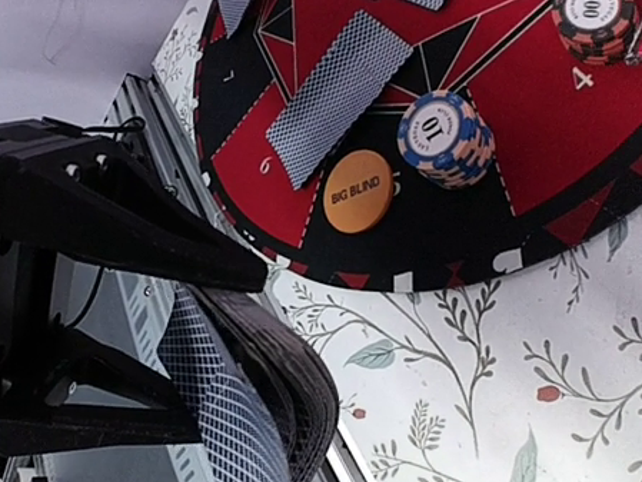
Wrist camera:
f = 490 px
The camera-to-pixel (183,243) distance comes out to 5.0 inches.
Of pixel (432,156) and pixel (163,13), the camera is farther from pixel (163,13).
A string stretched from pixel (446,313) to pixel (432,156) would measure 2.9 inches.
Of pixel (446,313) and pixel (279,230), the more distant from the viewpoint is pixel (279,230).
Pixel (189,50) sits 19.1 inches from the camera.
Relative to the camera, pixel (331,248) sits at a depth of 11.2 inches.
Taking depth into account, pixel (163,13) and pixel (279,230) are 17.0 inches apart.
